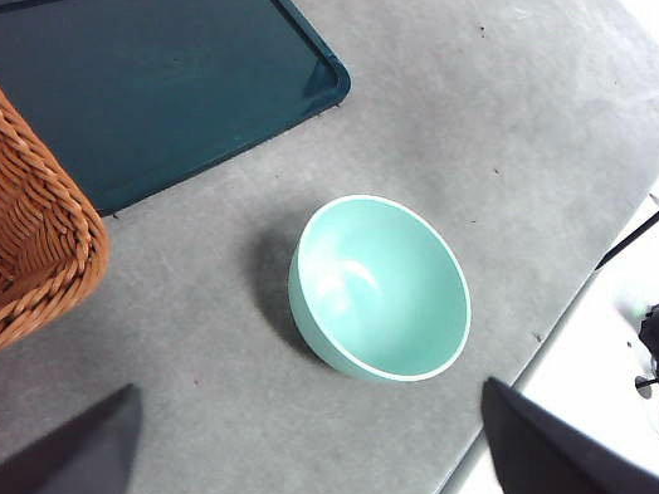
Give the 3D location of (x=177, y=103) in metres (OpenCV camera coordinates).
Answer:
(-0.105, -0.100, 0.397)

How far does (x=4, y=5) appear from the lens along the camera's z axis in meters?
0.364

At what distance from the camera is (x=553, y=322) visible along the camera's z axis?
0.481 metres

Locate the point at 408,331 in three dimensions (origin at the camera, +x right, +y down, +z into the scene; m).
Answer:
(0.052, 0.056, 0.377)

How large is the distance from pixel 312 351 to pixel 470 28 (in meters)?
0.435

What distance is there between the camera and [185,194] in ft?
1.217

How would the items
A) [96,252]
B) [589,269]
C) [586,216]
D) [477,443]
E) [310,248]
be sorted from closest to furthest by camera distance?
[96,252] < [310,248] < [477,443] < [589,269] < [586,216]

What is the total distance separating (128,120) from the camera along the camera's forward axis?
0.372 meters

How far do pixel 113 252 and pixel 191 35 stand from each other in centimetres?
19.1

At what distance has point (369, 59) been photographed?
524 millimetres

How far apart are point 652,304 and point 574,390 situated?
0.163 meters

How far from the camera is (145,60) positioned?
0.400 meters

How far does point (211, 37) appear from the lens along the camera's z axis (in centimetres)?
44.0

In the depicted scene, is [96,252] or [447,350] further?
[447,350]

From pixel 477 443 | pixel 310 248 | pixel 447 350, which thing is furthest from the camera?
pixel 477 443

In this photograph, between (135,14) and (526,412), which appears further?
(135,14)

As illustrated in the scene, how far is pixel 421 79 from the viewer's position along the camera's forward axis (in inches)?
21.59

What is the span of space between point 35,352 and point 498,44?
562 mm

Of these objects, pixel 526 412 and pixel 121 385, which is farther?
pixel 121 385

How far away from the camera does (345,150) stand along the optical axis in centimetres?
45.9

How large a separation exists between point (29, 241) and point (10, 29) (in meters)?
0.168

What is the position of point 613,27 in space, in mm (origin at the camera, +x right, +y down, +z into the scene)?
(391, -304, 811)

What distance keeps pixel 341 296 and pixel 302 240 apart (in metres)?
0.086
